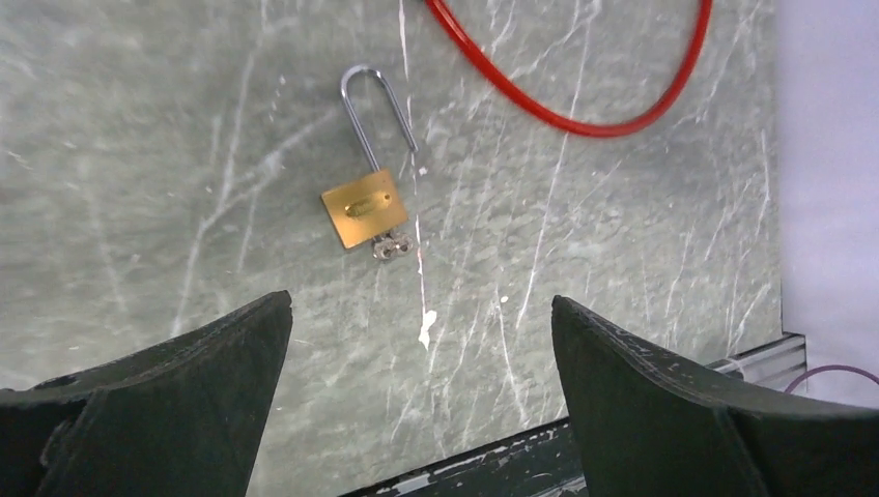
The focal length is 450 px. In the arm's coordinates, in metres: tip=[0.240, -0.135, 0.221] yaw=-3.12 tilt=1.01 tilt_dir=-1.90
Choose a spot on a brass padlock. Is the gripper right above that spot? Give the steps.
Brass padlock: at (364, 204)
Where the gripper would land: (293, 281)
Error right in the picture ~ 0.046 m
Error up in the picture ~ 0.059 m
Picture right, in the arm's axes = (cos(yaw), sin(yaw)) = (cos(-3.12), sin(-3.12)) = (-1.000, -0.022)
Picture up, in the arm's axes = (-sin(yaw), cos(yaw)) = (0.022, -1.000)
Move = error right * picture right + error up * picture up = 0.046 * (-1.000, -0.022) + 0.059 * (0.022, -1.000) = (-0.045, -0.060) m
Target = tip + move = (0.240, -0.135) + (-0.045, -0.060) = (0.195, -0.195) m
Length of the move = sqrt((-0.045)**2 + (-0.060)**2) = 0.075 m
Lined up (within 0.02 m)? 0.075 >= 0.02, so no
